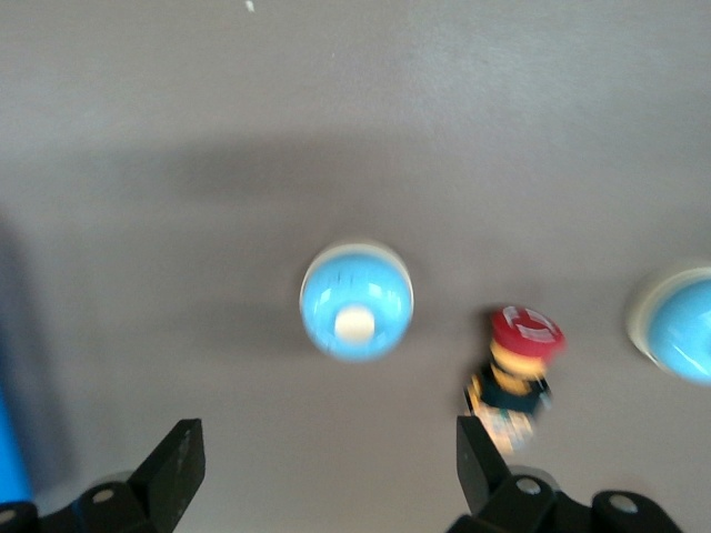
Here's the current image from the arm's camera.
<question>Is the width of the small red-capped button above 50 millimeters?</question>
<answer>No.</answer>
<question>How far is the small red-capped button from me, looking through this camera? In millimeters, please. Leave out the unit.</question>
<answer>228</answer>
